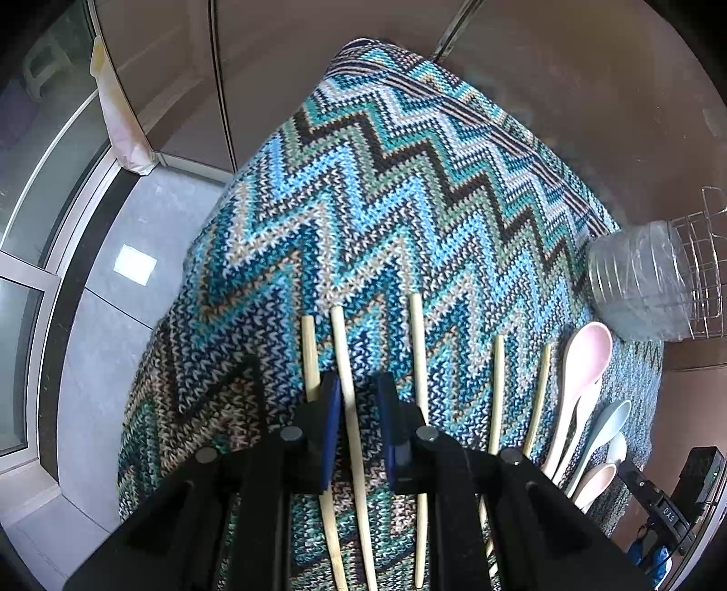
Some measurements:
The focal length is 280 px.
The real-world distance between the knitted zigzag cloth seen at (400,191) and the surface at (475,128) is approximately 102 mm.
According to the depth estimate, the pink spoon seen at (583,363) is 155 mm from the camera.
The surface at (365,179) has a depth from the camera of 138 mm.
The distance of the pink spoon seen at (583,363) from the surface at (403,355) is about 149 mm.
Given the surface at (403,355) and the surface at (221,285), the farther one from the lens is the surface at (403,355).
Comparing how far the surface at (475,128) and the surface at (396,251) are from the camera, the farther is the surface at (475,128).
